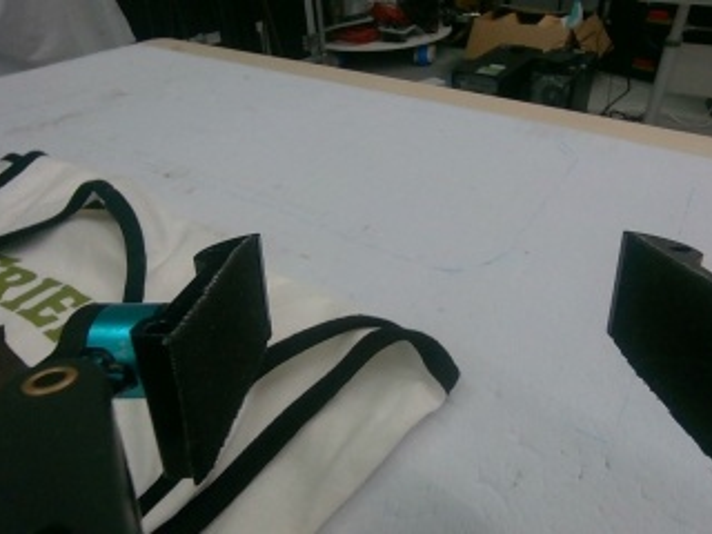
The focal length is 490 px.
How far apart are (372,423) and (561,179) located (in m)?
0.22

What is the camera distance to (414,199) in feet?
0.95

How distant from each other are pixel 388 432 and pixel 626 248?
0.09 m

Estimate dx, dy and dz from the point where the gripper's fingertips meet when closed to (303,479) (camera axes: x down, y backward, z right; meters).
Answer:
(0.059, -0.037, -0.033)

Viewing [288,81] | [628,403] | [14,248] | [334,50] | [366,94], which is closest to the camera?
[628,403]

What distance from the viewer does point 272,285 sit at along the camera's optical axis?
0.758 ft

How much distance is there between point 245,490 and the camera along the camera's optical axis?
0.15m

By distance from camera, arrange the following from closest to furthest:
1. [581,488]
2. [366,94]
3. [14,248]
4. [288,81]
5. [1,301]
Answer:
1. [581,488]
2. [1,301]
3. [14,248]
4. [366,94]
5. [288,81]

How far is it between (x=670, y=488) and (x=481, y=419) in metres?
0.06

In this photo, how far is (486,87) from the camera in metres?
1.56

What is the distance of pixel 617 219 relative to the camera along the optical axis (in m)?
0.26

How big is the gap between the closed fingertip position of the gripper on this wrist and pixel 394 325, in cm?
7.2

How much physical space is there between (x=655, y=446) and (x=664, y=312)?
0.10m

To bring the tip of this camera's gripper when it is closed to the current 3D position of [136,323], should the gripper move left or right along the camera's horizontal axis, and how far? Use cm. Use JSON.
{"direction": "left", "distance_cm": 5.1}

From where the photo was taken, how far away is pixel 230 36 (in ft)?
5.51

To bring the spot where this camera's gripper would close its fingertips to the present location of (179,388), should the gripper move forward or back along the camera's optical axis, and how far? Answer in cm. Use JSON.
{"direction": "back", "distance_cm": 3.8}

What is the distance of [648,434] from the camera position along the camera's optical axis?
0.16m

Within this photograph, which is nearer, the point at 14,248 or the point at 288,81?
the point at 14,248

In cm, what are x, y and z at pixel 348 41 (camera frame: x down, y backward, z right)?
(-123.7, -264.8, -3.7)

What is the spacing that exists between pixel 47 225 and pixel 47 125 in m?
0.21

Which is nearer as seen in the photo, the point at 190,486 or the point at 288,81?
the point at 190,486

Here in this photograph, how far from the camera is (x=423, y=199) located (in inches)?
11.39

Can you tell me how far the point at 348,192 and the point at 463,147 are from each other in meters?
0.10

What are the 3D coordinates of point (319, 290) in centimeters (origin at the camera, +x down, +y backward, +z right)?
(1.1, -22.9, -1.7)

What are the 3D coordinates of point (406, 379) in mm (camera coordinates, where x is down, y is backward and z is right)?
(39, -167, 18)

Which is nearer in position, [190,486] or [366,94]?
[190,486]

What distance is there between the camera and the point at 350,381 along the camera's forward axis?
17.2 centimetres
